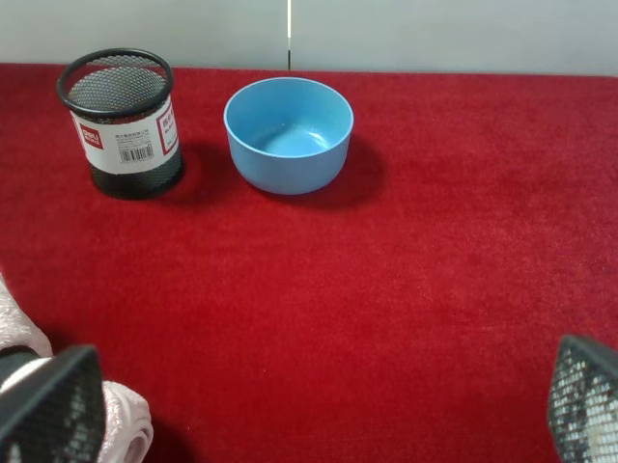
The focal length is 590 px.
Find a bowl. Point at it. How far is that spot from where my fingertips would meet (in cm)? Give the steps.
Where the fingertips would meet: pixel (323, 378), depth ≈ 12.0 cm
Bowl: pixel (289, 134), depth ≈ 58.1 cm
Forward = object depth - fingertip depth = 58.1 - 12.0 = 46.1 cm
Right of the fingertips ≈ -2.4 cm
Down from the fingertips ≈ -12.6 cm
Straight-line distance = sqrt(forward^2 + right^2 + down^2) = sqrt(46.1^2 + (-2.4)^2 + (-12.6)^2) = 47.9 cm
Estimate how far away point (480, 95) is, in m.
0.646
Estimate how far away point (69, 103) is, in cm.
44.7
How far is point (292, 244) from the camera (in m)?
0.494
